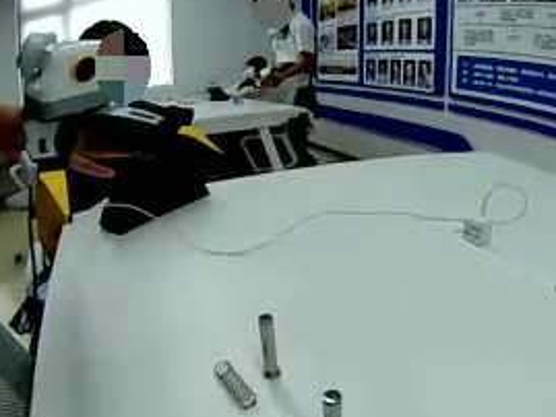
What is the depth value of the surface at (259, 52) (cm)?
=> 474.9 cm.
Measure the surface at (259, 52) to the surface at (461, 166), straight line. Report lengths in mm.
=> 4124 mm.
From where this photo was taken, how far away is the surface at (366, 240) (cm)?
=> 61.1 cm.
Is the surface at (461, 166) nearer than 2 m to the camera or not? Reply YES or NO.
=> YES.
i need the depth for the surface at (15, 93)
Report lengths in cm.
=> 398.0 cm.
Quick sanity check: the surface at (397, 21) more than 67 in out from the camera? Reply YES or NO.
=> YES.
